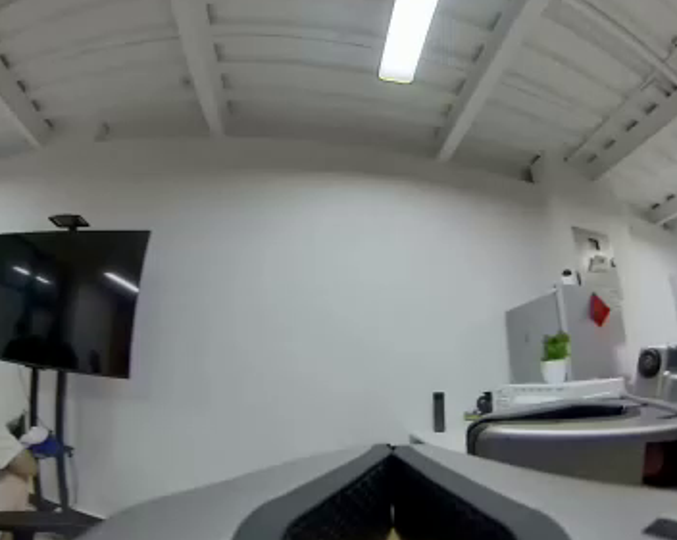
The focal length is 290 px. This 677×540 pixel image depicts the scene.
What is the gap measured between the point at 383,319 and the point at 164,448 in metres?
1.386

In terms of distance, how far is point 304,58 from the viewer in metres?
1.603

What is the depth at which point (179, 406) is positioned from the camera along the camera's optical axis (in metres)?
1.352

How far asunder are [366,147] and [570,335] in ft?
5.789

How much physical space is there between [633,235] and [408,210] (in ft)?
8.182

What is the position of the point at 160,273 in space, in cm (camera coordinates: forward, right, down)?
(159.4, -103.5, 0.5)

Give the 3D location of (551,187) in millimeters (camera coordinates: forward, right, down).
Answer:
(1937, 1667, -710)

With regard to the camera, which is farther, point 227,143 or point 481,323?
point 227,143

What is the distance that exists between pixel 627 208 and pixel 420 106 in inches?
99.72

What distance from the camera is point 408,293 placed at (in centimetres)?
166.1

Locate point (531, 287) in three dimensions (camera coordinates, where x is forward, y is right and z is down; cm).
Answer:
(174.9, 133.7, 9.8)

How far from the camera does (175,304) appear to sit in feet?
5.053

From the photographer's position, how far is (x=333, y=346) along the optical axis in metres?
1.522

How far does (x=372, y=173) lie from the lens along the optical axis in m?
1.944

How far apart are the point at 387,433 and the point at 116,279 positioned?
1534 mm

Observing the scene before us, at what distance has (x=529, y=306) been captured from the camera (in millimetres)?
1448

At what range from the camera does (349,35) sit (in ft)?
4.752

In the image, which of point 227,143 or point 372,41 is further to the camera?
point 227,143

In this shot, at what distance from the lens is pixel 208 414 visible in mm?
1351

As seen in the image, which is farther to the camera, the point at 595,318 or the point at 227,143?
the point at 227,143

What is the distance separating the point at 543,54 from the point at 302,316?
2.154 meters
